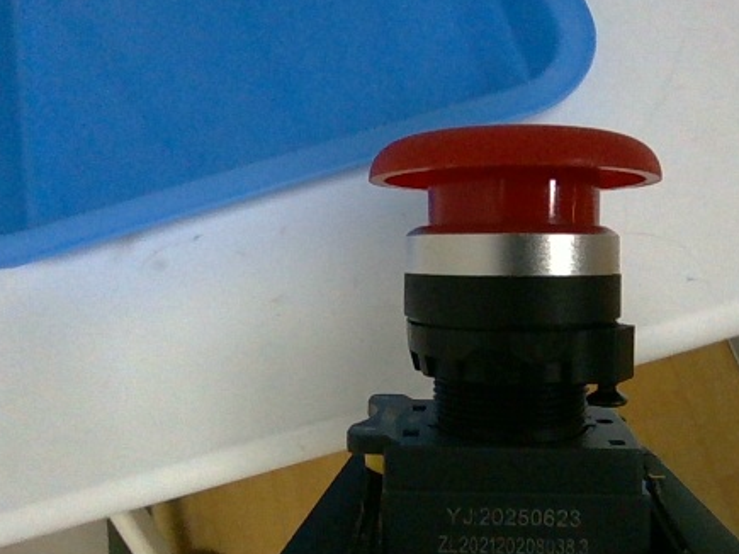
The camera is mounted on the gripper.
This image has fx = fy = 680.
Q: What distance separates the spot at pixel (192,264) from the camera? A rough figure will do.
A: 289 mm or so.
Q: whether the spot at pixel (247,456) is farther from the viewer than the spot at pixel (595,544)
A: yes
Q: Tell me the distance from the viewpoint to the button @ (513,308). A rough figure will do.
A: Looks like 78 mm.
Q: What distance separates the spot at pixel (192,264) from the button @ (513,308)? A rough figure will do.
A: Close to 230 mm.
